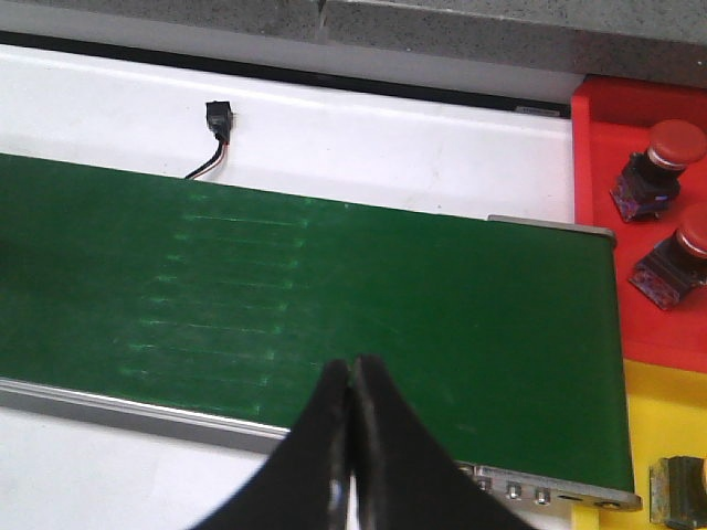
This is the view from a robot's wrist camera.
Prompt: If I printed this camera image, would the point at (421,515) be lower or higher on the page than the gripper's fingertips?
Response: Lower.

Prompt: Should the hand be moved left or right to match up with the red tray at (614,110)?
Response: Right.

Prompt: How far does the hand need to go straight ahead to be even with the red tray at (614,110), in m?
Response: Approx. 0.375 m.

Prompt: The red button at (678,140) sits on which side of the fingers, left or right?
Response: Right.

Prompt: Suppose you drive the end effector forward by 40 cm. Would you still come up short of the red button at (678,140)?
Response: No.

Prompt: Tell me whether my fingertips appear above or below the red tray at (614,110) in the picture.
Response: Below.

